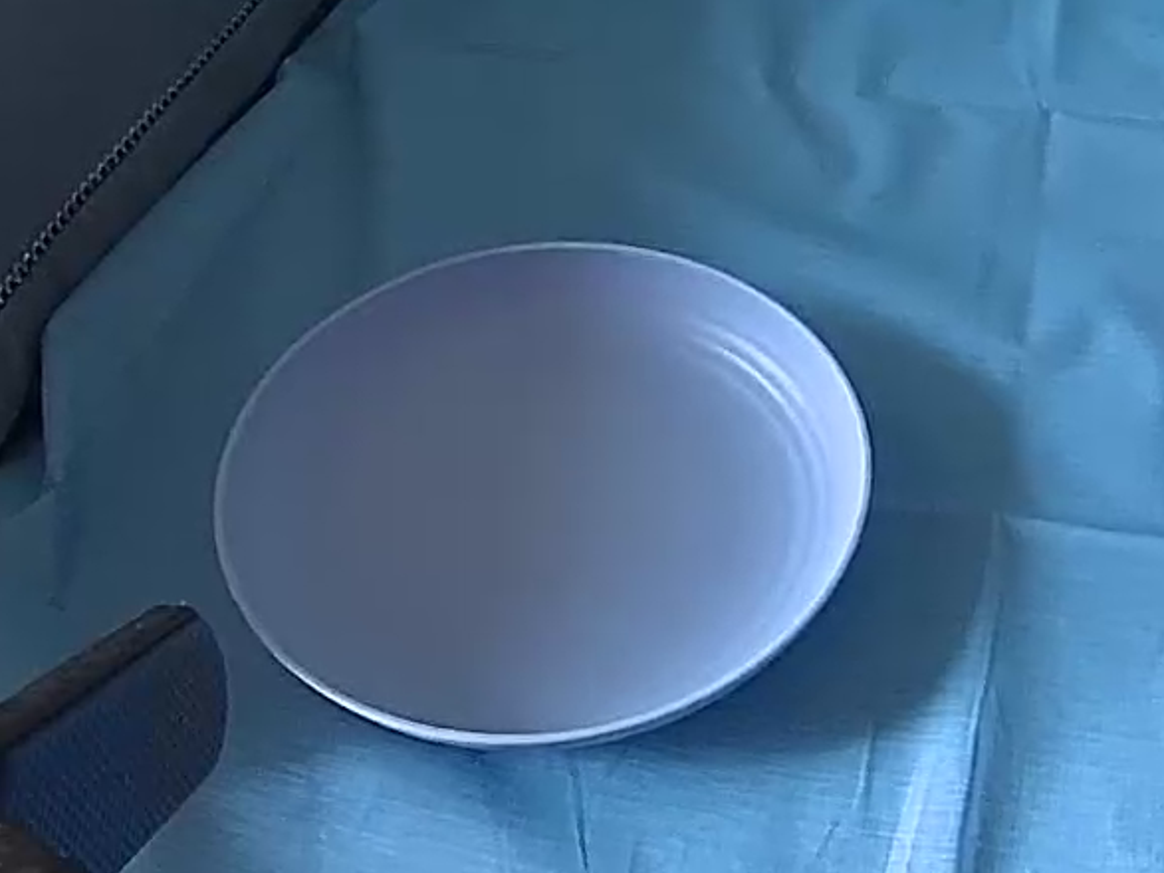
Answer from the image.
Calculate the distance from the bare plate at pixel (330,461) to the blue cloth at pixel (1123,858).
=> 26.3 centimeters.
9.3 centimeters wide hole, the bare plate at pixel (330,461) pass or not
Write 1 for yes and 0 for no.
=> 0
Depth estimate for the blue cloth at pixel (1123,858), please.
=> 35.5 centimeters.
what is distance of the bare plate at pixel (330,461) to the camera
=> 45.2 centimeters.
